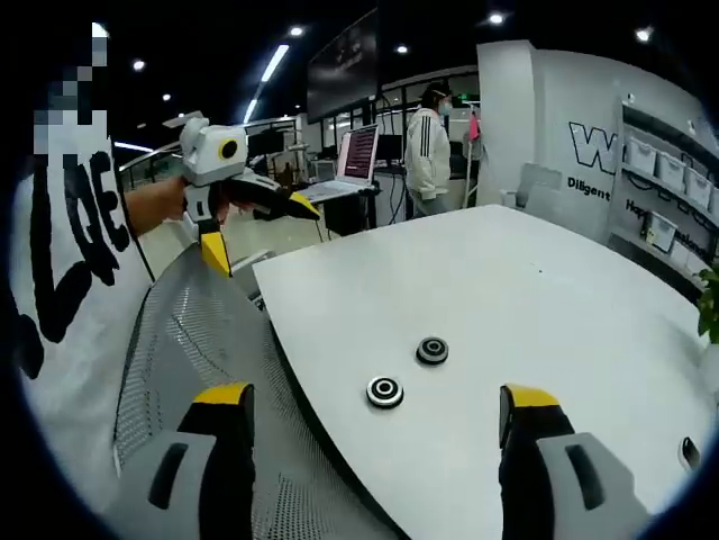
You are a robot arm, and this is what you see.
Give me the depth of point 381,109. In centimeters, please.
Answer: Roughly 378.4 cm from the viewpoint.
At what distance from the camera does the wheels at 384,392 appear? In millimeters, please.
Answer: 250 mm.
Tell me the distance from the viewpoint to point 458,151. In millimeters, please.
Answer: Roughly 2730 mm.
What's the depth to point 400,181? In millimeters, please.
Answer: Roughly 2112 mm.
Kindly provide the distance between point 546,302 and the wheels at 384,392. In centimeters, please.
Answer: 38.9 cm
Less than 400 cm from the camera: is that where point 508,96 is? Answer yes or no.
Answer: Yes.
